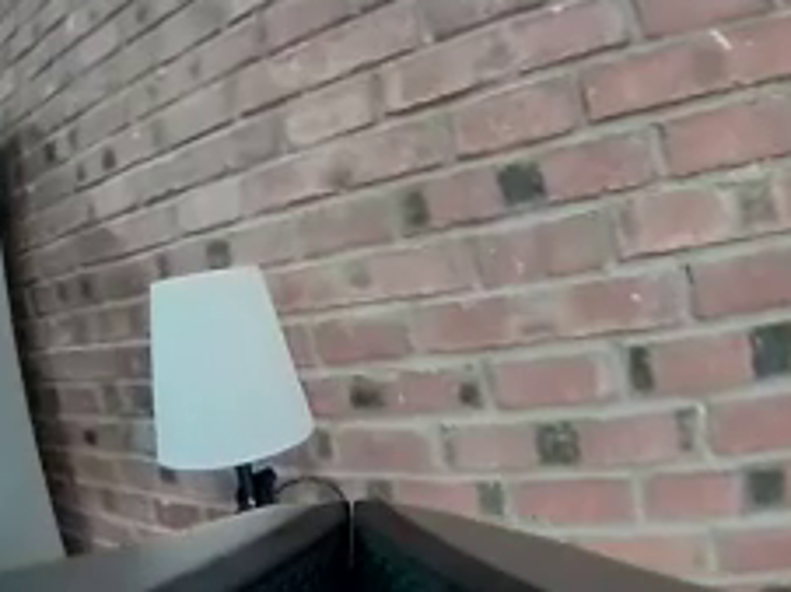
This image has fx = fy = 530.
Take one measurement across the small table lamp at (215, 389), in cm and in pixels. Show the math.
Physical size ≈ 13.7 cm
Endpoints: (157, 394), (300, 382)
Size in the image = sqrt((300 - 157)^2 + (394 - 382)^2) = 144 px
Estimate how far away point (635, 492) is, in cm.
40.8
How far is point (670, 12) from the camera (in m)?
0.375
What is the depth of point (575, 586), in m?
0.070
